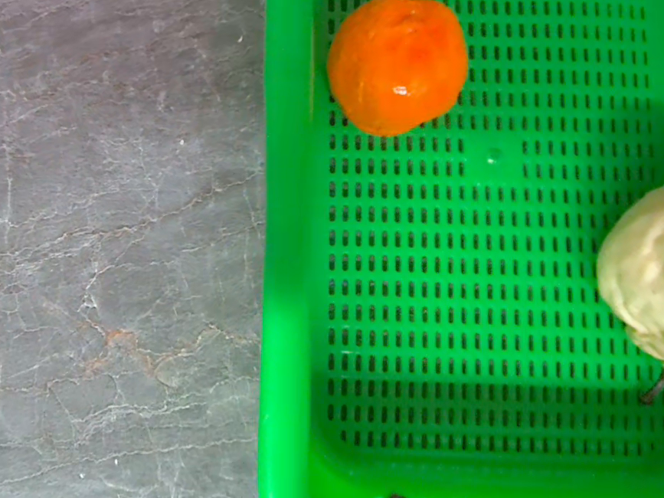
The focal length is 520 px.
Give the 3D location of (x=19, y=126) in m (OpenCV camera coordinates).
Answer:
(-0.162, -0.061, 0.236)

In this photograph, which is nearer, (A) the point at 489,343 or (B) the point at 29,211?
(B) the point at 29,211

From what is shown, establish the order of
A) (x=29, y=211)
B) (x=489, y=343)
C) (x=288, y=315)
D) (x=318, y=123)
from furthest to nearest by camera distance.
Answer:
(x=489, y=343) → (x=318, y=123) → (x=29, y=211) → (x=288, y=315)

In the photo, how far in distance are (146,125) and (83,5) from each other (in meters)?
0.072

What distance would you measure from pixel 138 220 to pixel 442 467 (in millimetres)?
189

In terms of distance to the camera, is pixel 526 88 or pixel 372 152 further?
pixel 526 88

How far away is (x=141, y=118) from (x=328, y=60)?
0.103 m

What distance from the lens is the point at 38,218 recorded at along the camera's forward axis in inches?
9.29

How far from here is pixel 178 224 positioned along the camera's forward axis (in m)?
0.258

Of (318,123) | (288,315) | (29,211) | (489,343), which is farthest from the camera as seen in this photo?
(489,343)

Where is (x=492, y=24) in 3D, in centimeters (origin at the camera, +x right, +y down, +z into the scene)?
(7.8, -11.1, 31.0)

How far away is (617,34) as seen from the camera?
0.329 metres

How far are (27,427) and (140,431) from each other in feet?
0.188

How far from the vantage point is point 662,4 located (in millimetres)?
339

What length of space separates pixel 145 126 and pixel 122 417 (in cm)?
14.2

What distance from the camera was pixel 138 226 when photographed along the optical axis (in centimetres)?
25.2

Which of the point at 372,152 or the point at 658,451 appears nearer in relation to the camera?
the point at 372,152

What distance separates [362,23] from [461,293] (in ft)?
0.439

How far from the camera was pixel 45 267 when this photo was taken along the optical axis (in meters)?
0.235

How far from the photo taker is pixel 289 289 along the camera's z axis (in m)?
0.173

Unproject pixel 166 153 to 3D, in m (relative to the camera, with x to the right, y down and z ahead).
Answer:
(-0.086, -0.047, 0.259)

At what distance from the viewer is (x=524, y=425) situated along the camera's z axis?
0.979 feet

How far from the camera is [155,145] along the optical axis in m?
0.258
